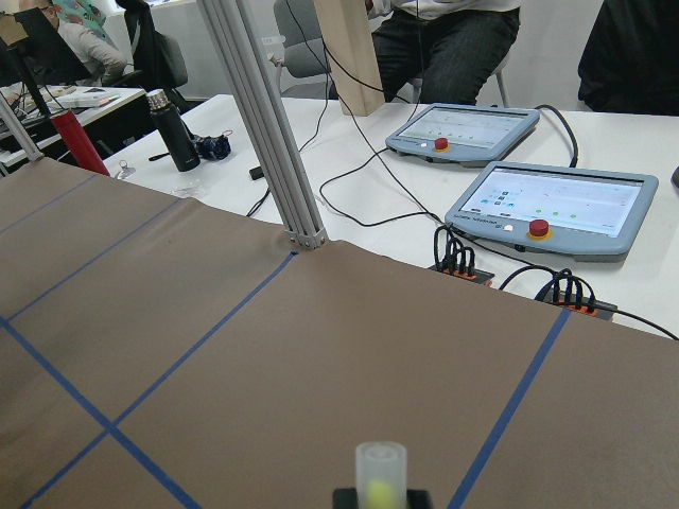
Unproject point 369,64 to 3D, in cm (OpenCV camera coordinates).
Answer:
(8.4, -52.6, 136.5)

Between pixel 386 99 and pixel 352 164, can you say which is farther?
pixel 386 99

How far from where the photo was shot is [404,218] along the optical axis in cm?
97.0

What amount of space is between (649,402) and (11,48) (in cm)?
254.0

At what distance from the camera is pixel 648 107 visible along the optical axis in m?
1.212

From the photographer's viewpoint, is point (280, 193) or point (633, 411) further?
point (280, 193)

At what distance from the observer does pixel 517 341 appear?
1.800 ft

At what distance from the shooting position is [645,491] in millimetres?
401

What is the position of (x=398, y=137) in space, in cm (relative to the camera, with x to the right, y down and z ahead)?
(14.2, -28.0, 118.8)

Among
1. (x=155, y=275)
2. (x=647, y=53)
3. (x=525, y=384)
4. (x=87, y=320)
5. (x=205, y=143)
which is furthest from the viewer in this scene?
(x=205, y=143)

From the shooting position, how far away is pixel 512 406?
0.491 m

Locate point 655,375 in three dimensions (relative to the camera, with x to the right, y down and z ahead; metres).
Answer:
(0.309, 0.121, 0.477)

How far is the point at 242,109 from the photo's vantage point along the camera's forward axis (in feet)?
2.181

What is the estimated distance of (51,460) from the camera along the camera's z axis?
0.584m

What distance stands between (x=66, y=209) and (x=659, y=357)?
120.5cm

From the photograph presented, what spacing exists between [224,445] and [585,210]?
66.0 centimetres

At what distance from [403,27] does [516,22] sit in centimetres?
35.4

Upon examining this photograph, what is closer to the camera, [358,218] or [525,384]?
[525,384]

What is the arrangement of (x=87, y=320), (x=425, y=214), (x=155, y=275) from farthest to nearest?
1. (x=425, y=214)
2. (x=155, y=275)
3. (x=87, y=320)

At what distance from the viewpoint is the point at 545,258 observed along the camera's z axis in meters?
0.776

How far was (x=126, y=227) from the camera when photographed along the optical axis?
1.012 meters

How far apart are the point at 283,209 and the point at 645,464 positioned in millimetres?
553

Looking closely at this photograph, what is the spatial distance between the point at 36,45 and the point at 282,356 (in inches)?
84.09
